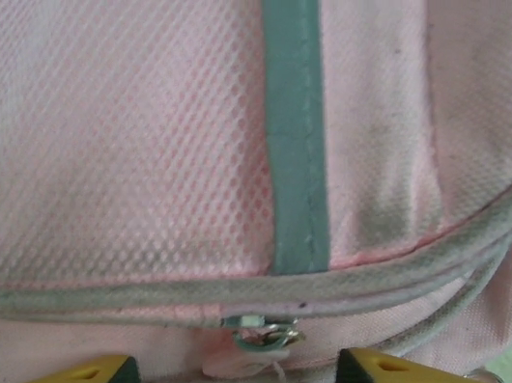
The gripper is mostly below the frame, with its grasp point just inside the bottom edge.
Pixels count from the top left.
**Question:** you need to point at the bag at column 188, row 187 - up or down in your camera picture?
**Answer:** up

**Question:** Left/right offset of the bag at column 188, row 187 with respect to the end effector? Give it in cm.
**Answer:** 0.9 centimeters to the left

